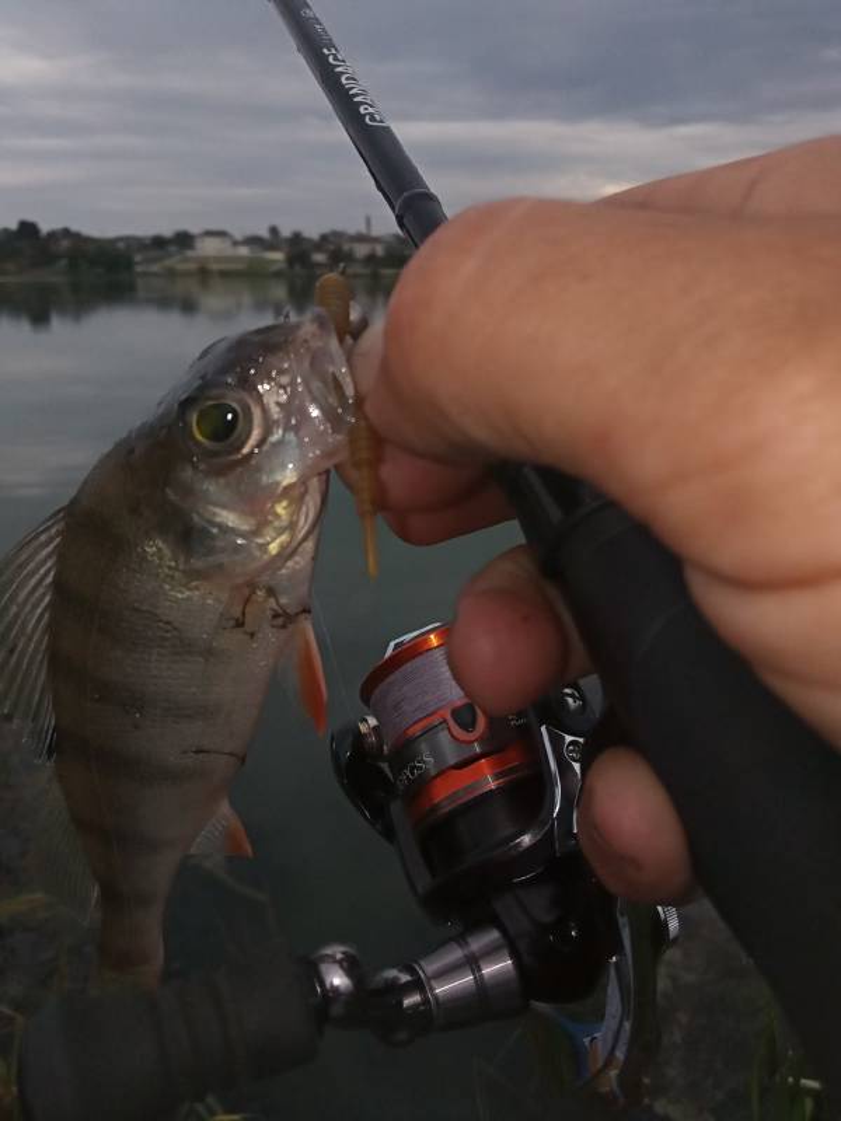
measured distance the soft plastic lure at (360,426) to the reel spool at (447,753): 87 millimeters.
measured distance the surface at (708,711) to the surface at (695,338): 49 millimeters.
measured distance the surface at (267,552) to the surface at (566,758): 84 millimeters.
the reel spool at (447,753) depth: 315 millimeters.
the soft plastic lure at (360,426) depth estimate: 252 millimeters.
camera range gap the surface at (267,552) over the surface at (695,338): 75 millimeters.
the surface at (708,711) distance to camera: 208 millimeters.
